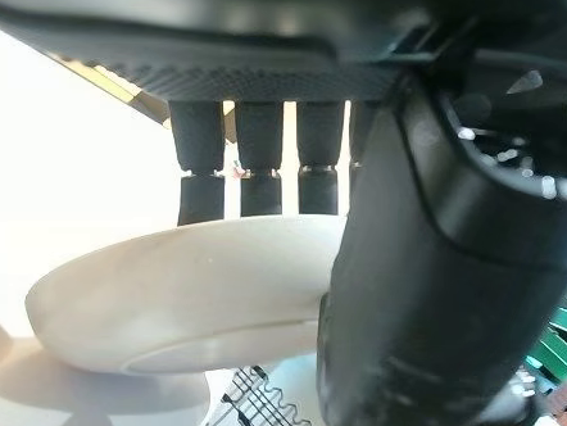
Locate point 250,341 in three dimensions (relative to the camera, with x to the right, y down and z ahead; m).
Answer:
(-0.011, 0.044, 0.134)

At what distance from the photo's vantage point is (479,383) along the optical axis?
0.059 metres

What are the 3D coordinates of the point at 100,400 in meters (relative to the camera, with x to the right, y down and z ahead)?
(-0.084, 0.086, 0.187)

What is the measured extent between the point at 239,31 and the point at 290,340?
10.8 centimetres

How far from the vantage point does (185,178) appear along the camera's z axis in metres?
0.151

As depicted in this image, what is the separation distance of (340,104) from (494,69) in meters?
0.072

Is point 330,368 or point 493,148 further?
point 330,368

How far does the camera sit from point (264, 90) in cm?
8.3

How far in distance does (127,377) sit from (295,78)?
0.193m

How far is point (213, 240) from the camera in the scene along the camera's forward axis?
4.70 inches

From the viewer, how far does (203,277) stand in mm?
122

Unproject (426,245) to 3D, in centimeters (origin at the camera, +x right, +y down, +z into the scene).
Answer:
(1.9, 0.4, 5.0)

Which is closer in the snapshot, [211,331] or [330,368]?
[330,368]

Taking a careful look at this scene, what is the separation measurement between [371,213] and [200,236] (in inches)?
2.80

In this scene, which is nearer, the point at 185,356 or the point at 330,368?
the point at 330,368

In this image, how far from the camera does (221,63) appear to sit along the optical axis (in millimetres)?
62

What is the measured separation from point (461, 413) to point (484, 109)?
5.0 centimetres

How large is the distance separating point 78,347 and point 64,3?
0.431 feet

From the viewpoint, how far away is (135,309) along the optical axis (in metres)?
0.131

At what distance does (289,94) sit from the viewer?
82 millimetres

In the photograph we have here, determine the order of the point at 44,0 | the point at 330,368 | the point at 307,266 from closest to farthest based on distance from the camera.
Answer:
the point at 44,0, the point at 330,368, the point at 307,266

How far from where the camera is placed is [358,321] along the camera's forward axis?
6.8 cm

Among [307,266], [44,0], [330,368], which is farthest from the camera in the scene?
[307,266]
